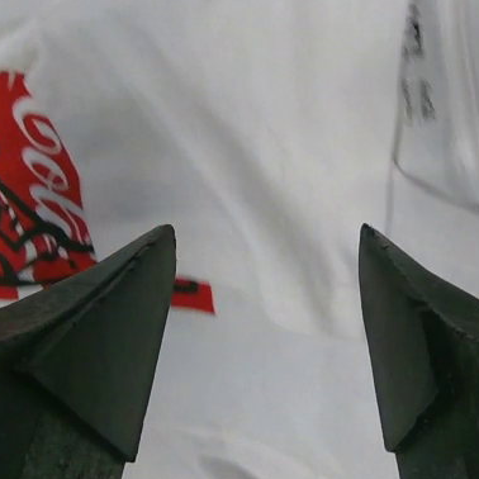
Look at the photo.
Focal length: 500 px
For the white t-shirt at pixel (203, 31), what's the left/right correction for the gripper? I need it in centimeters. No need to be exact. From here, 4 cm left.
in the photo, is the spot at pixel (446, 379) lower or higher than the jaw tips The spot at pixel (446, 379) is lower in the photo.
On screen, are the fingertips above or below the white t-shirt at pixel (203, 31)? In the photo, the fingertips are below the white t-shirt at pixel (203, 31).
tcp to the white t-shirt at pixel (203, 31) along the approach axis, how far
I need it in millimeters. 140 mm from the fingertips.
